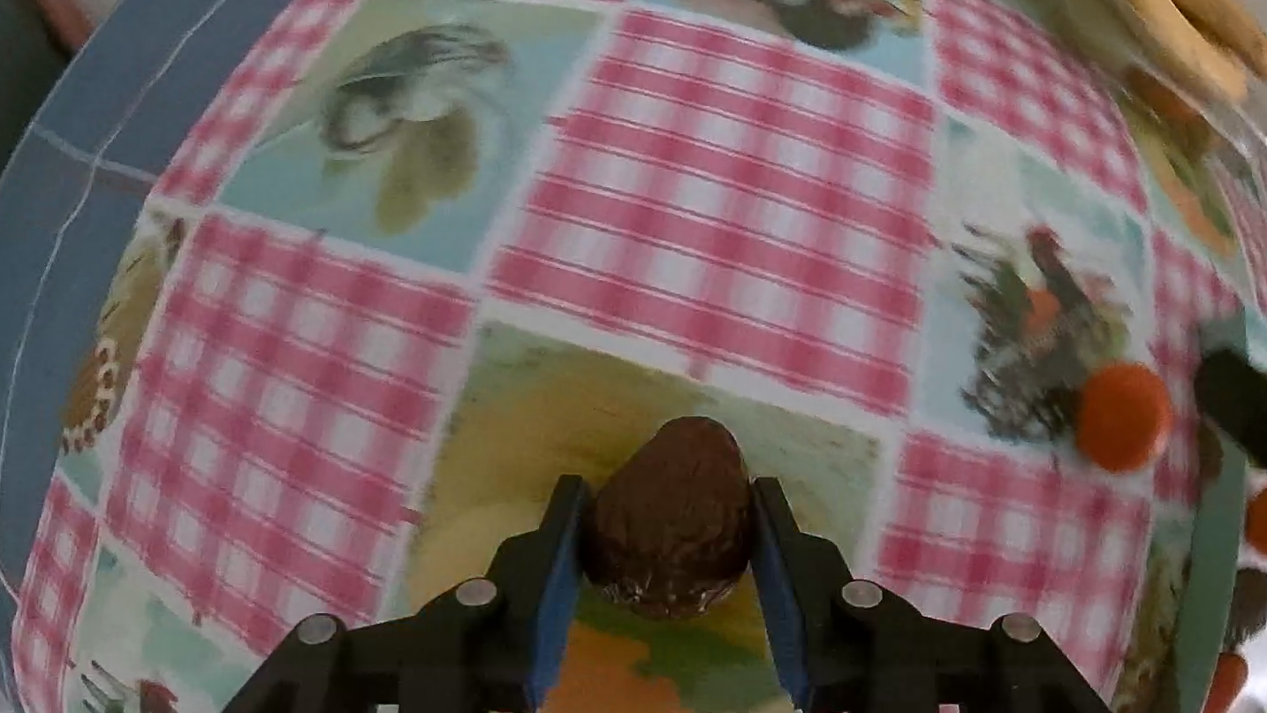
Input: Hey, how wide's the dark brown avocado, in centimeters? Round it. Digits only.
Output: 4
Input: Could you estimate how far the dark brown avocado is from the camera, in centimeters? Round it. Digits only.
Output: 10
